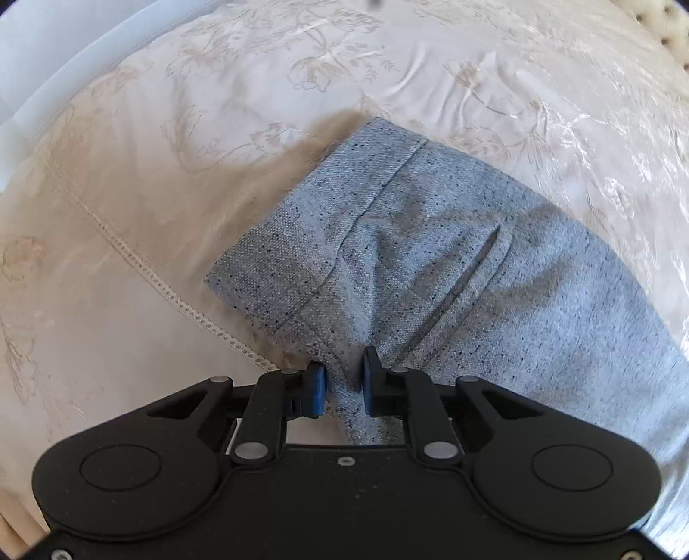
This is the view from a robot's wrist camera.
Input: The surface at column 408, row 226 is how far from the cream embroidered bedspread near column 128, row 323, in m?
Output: 0.165 m
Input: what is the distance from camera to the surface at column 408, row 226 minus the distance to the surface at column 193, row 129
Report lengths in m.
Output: -0.026 m
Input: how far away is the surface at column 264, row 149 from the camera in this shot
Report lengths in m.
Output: 0.188 m
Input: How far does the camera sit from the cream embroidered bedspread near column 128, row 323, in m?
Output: 0.151 m
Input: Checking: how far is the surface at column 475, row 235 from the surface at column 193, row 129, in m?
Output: 0.198 m
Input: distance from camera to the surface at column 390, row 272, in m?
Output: 0.157 m
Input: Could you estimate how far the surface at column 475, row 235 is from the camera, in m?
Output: 0.164 m
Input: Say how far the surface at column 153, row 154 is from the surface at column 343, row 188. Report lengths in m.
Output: 0.139 m
